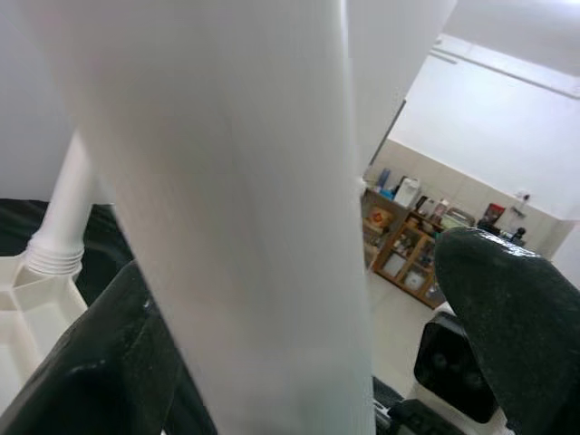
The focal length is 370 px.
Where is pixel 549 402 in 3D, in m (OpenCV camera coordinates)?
(0.043, 0.031, 0.061)

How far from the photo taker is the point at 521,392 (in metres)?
0.07

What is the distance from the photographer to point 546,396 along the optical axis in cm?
6.2

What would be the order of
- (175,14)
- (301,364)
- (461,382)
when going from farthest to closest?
(461,382) > (301,364) > (175,14)

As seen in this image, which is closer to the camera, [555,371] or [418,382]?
[555,371]

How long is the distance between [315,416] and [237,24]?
0.07m

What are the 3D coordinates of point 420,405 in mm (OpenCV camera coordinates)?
(68, 100, 196)

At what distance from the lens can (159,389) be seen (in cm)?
6.7

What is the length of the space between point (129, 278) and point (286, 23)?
5.3 cm

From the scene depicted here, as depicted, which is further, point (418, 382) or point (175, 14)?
point (418, 382)

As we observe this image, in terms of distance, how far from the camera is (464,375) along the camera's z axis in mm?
181

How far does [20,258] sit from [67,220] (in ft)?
0.24

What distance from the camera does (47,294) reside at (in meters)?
0.39

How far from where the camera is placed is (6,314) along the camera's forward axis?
0.38m

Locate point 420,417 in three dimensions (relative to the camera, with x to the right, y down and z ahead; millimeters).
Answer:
(67, 105, 192)

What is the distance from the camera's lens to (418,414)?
194 millimetres

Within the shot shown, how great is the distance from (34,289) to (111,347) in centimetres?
40.7

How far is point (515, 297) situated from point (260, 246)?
0.165ft

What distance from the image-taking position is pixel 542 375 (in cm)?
6.3

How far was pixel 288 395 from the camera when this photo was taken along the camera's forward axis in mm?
66

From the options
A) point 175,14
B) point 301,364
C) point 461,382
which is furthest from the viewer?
point 461,382

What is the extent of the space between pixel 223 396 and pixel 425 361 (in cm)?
15.6

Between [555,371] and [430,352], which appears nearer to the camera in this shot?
[555,371]
